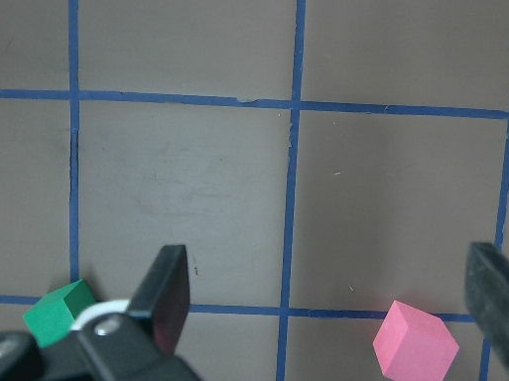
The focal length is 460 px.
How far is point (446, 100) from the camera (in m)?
0.505
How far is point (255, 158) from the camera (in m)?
0.508
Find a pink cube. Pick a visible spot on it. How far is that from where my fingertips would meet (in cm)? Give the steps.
Where the fingertips would meet: pixel (326, 253), depth ≈ 15.9 cm
Pink cube: pixel (416, 346), depth ≈ 47.2 cm
Forward = object depth − fingertip depth = 47.2 − 15.9 = 31.3 cm
Right of the fingertips ≈ 11.4 cm
Down from the fingertips ≈ 17.1 cm
Total distance = √(forward² + right² + down²) = √(31.3² + 11.4² + 17.1²) = 37.4 cm
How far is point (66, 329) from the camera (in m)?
0.472
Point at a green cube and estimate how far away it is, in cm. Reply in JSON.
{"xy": [50, 318], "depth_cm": 47.1}
